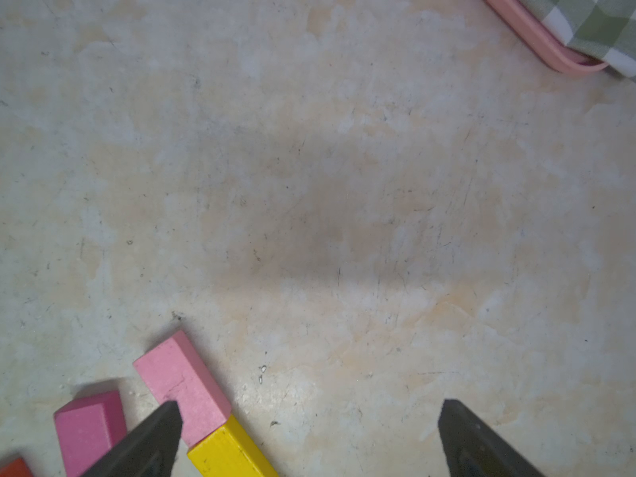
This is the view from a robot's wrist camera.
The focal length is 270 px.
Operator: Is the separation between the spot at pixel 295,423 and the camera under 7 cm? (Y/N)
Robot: N
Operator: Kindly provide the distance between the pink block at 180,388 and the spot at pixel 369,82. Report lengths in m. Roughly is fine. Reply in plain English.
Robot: Measured point to point, the pink block at 180,388 and the spot at pixel 369,82 are 0.22 m apart.
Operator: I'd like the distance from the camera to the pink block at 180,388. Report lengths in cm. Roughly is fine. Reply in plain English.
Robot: Seen from the camera, the pink block at 180,388 lies at a depth of 15 cm.
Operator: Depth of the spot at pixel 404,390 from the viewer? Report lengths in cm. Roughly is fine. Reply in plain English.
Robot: The distance between the lens and the spot at pixel 404,390 is 19 cm.
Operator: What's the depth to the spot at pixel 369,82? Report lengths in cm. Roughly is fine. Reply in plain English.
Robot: The camera sees the spot at pixel 369,82 at a depth of 18 cm.
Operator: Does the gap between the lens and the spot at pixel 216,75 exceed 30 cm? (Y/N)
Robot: N
